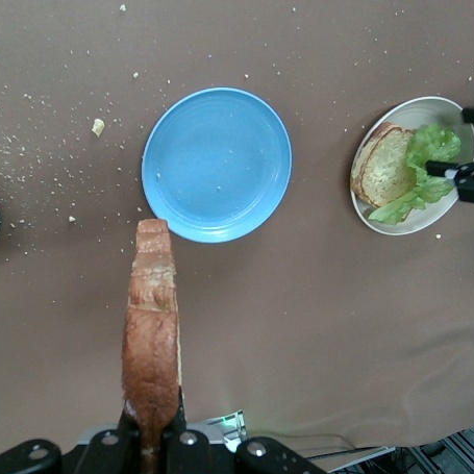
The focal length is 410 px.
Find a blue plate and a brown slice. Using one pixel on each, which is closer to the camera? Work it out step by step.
Blue plate: at (216, 167), depth ≈ 53.0 cm
Brown slice: at (151, 349), depth ≈ 12.8 cm
Compare the depths: 12.8 < 53.0
Closer: brown slice
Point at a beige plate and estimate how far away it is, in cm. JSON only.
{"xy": [420, 111], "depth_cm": 55.6}
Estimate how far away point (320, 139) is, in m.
0.551
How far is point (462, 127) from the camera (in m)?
0.575
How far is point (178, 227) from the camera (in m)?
0.537
